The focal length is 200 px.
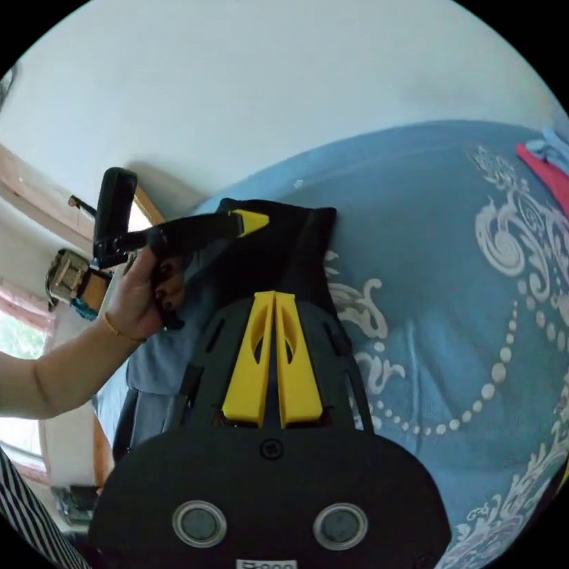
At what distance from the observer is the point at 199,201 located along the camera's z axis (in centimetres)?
69.3

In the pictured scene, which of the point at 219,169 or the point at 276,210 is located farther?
the point at 219,169

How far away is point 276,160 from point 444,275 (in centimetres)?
52.2

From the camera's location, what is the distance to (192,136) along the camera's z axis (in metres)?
0.452

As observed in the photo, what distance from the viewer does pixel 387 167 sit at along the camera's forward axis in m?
0.297

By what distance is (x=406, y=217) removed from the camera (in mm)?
241

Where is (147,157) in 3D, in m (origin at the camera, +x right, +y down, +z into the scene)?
(-0.467, -0.459, 0.504)

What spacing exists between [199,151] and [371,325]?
0.654 meters

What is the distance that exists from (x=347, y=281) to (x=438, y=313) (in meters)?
0.118

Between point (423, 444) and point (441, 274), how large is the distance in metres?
0.184

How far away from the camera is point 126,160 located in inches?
19.84

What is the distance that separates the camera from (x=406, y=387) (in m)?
0.160

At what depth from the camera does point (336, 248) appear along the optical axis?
0.279 m

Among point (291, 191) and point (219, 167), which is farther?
point (219, 167)

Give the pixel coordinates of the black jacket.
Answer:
(288, 252)

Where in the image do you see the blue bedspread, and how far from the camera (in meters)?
(437, 294), 0.184 meters

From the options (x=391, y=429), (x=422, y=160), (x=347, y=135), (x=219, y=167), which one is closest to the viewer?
(x=391, y=429)

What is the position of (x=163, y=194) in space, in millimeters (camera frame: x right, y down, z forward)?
(-489, -379, 671)

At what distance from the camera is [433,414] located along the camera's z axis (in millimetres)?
132
